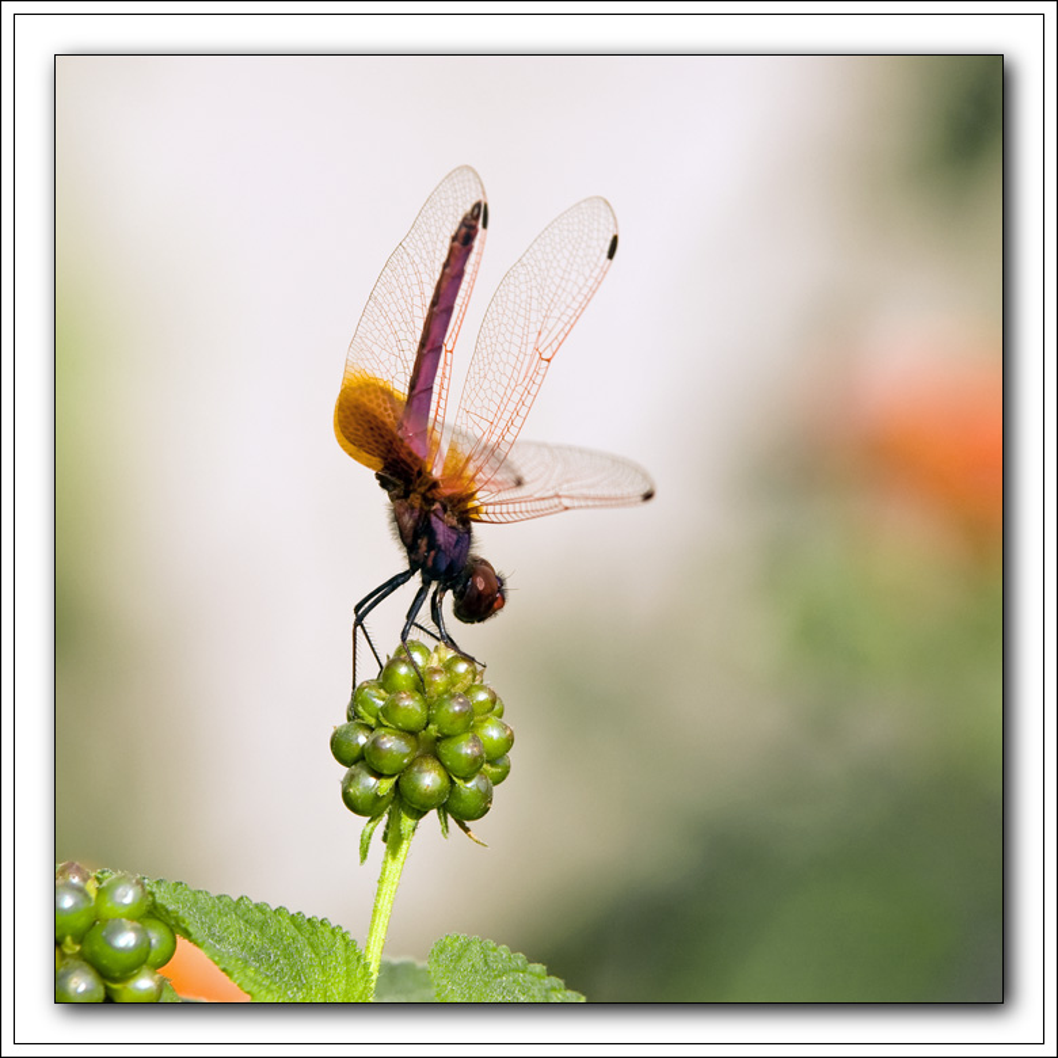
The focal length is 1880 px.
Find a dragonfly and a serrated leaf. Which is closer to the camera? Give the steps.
Dragonfly: pixel (488, 402), depth: about 19.1 cm
Serrated leaf: pixel (266, 946), depth: about 14.3 cm
Comparison: 14.3 < 19.1
Closer: serrated leaf
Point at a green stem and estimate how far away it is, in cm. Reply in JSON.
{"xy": [388, 882], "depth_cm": 13.9}
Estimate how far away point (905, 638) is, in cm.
25.8
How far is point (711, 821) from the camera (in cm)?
27.4
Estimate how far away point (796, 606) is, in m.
0.269
